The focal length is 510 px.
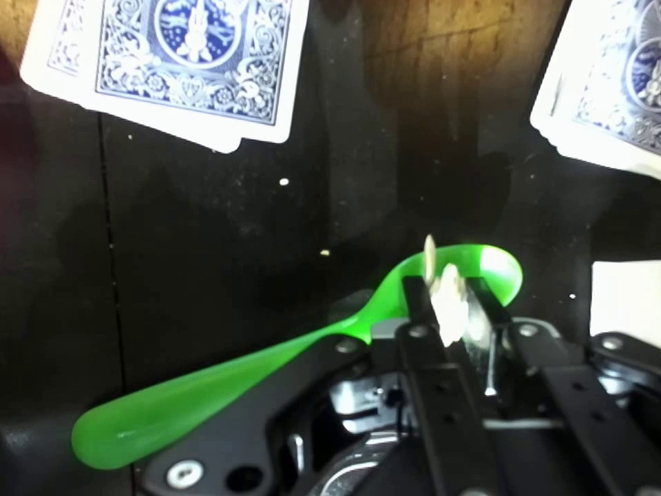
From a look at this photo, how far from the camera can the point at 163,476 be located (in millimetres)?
82

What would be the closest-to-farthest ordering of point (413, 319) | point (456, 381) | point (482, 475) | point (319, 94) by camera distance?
point (482, 475) → point (456, 381) → point (413, 319) → point (319, 94)

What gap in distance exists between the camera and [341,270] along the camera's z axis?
17.6 cm

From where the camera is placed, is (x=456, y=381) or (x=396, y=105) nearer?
(x=456, y=381)

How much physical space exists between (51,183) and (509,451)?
0.153m

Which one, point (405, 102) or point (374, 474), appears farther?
point (405, 102)

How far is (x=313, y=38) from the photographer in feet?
0.537

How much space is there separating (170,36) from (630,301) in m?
0.186

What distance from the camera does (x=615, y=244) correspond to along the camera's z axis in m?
0.183

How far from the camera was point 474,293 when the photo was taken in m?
0.152

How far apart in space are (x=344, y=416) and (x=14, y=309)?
11.8cm

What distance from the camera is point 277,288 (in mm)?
176

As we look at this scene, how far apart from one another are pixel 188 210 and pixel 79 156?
0.036 meters

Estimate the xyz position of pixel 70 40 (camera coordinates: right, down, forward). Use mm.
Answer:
(-78, -62, 157)

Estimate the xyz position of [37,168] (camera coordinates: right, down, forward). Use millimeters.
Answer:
(-91, -25, 163)

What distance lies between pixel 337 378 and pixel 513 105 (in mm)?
118

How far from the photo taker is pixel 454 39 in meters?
0.167

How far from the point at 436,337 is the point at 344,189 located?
68mm

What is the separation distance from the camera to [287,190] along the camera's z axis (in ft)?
0.560

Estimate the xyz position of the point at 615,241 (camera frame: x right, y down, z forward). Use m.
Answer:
(0.106, -0.002, 0.183)

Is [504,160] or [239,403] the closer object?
[239,403]

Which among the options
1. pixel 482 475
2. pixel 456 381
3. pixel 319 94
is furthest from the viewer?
pixel 319 94

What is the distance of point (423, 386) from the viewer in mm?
97
